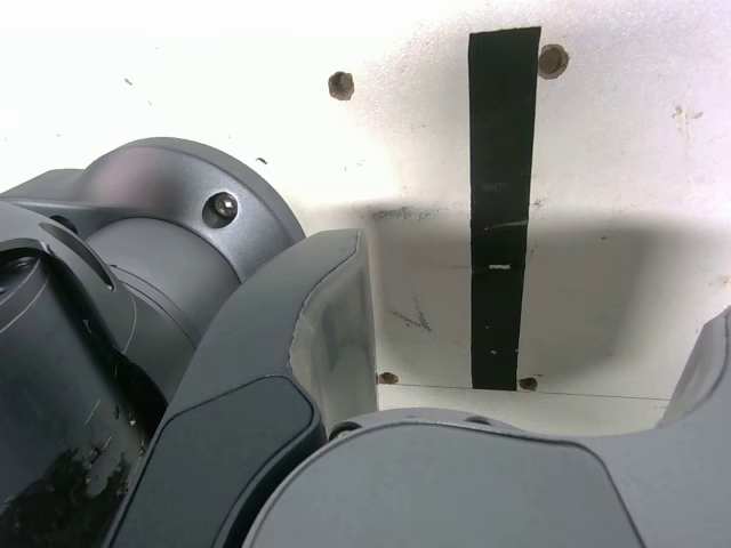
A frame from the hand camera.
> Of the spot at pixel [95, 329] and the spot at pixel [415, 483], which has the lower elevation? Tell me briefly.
It's the spot at pixel [95, 329].
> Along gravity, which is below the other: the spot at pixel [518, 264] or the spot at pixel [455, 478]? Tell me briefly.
The spot at pixel [518, 264] is lower.
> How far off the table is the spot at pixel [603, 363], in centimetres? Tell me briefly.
Its height is 0.0 centimetres.
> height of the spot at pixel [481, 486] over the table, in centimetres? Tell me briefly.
It's 11.8 centimetres up.
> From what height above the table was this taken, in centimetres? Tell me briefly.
It's 14.9 centimetres up.
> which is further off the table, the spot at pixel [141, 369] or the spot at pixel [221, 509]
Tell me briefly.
It's the spot at pixel [221, 509].
